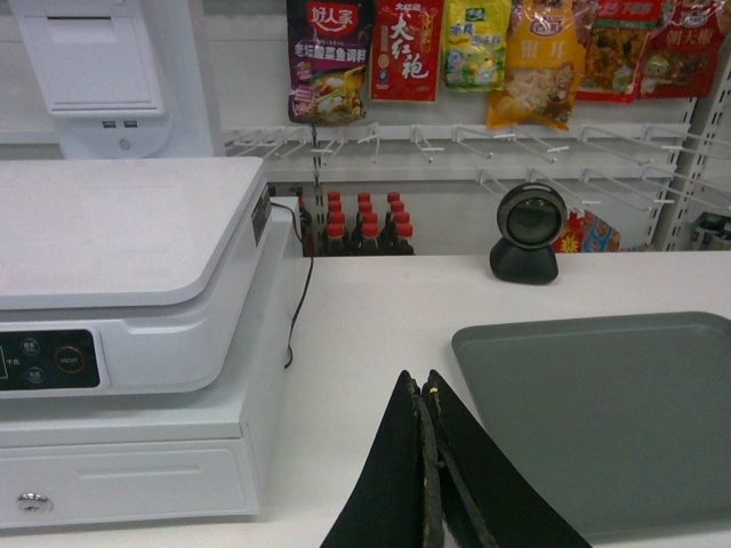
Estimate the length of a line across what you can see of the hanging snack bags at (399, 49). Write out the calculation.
Actual size ≈ 13.7 cm
Edge pixels: (371, 47), (438, 52)
Size in the image = √((438 - 371)² + (52 - 47)²) = 67 px
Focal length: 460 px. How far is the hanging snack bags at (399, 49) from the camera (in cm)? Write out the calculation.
Distance from the camera = focal length × actual size / size in the image = 460 × 13.7 / 67 = 94.1 cm
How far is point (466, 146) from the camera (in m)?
1.065
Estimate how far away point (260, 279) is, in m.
0.430
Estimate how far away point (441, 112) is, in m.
1.025
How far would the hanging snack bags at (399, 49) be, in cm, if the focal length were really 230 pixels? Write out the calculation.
Distance from the camera = focal length × actual size / size in the image = 230 × 13.7 / 67 = 47.0 cm
